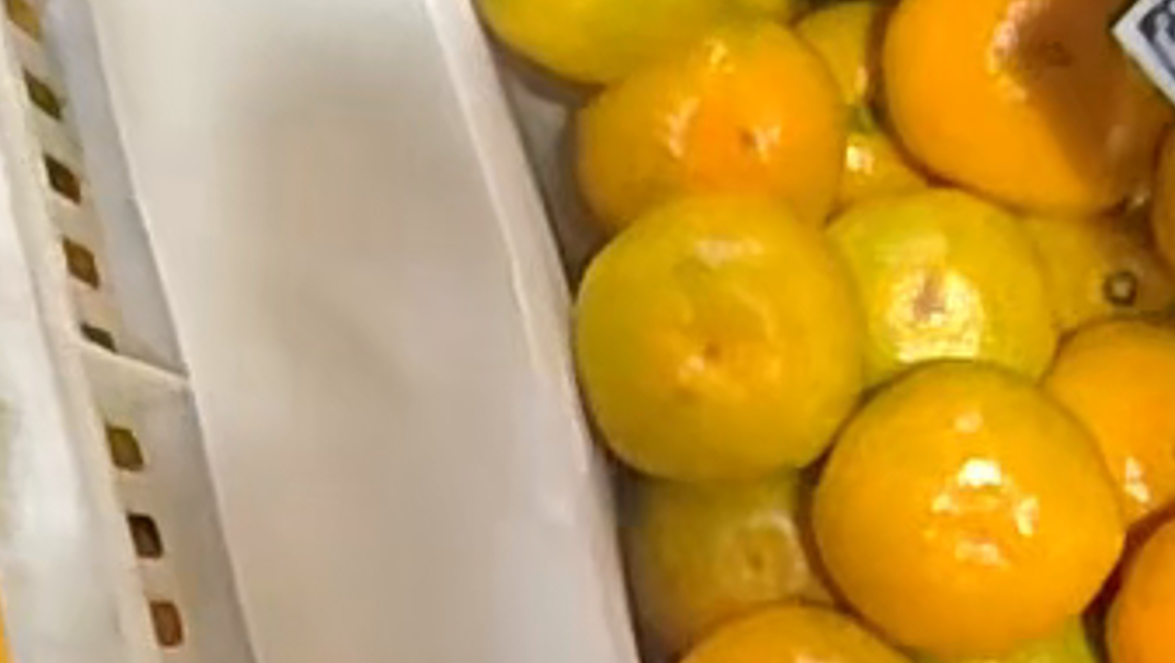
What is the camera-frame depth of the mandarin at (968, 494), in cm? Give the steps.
Opposite edges: (809, 516), (1125, 516)
Actual size across the view ~ 6.9 cm
Apparent size = 1125 - 809 = 316 px
Focal length ~ 1980 px
Distance from the camera = focal length * actual size / apparent size = 1980 * 6.9 / 316 = 43.2 cm
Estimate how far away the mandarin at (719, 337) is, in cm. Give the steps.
Opposite edges: (571, 337), (867, 337)
Actual size across the view ~ 6.5 cm
Apparent size = 867 - 571 = 296 px
Distance from the camera = focal length * actual size / apparent size = 1980 * 6.5 / 296 = 43.5 cm
